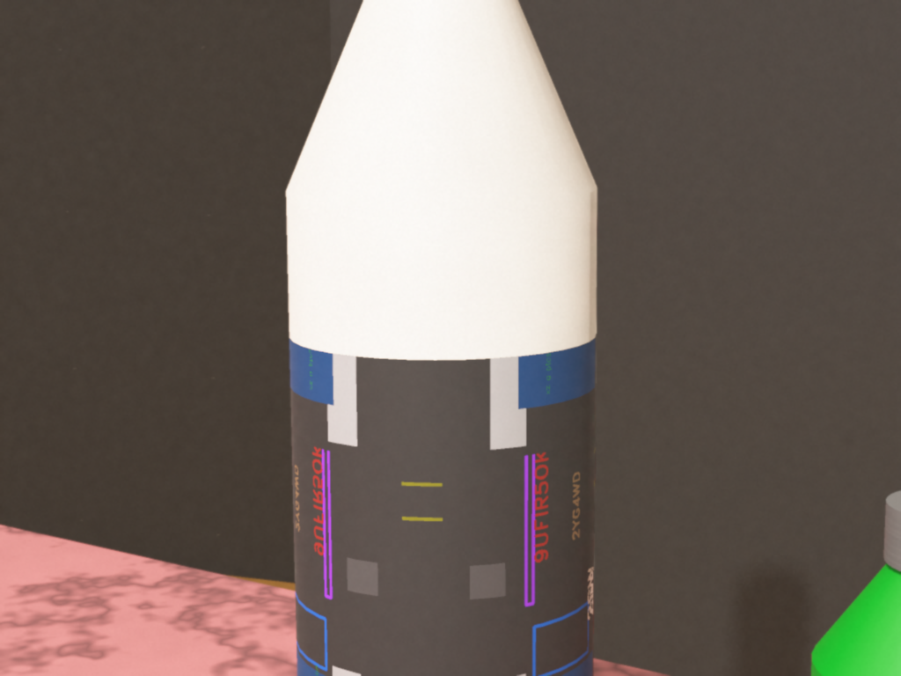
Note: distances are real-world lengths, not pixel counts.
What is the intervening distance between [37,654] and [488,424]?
0.303 m

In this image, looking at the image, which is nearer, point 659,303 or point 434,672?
point 434,672

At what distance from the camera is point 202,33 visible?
3.065m

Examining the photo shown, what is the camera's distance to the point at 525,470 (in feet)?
1.196

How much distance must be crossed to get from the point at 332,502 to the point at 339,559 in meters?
0.014

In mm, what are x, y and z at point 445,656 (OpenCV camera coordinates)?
(-1, 74, 366)

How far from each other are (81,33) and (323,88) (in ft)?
1.782

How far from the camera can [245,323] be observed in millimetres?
3129

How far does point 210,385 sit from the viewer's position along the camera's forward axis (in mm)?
3179

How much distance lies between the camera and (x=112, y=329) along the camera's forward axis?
3240 mm

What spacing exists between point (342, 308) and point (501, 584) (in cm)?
7.4

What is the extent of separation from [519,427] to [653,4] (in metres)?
0.548

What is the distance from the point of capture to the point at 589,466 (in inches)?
15.16

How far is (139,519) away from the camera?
3.288 m

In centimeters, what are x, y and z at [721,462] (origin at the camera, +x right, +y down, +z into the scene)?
(15.1, 6.9, 87.6)

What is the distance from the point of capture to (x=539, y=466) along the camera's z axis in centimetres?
36.7

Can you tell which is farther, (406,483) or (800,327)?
(800,327)

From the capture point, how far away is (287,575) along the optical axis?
10.443 feet

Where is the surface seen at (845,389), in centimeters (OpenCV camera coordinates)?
(20.8, 2.7, 83.0)

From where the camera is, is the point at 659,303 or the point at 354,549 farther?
the point at 659,303

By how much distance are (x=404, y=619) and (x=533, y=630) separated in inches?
1.23
